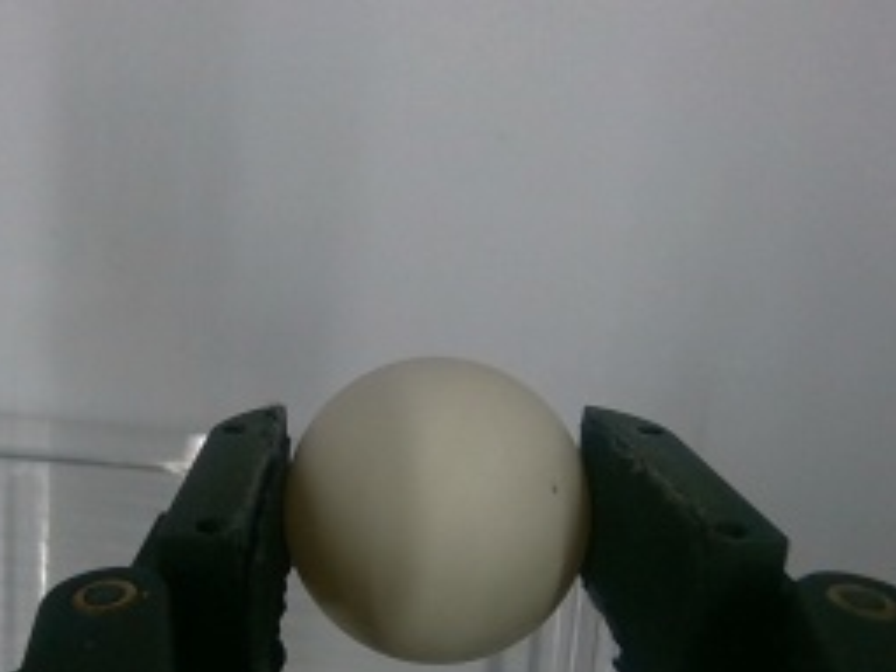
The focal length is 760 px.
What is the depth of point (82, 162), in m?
0.29
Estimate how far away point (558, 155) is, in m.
0.26
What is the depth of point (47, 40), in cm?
28.7
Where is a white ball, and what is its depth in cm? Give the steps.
Pixel: (435, 498)
Edges: (288, 509), (586, 509)
Apparent size = 586 - 288 = 298 px
Actual size ~ 3.3 cm
Depth = focal length * actual size / apparent size = 760 * 3.3 / 298 = 8.4 cm
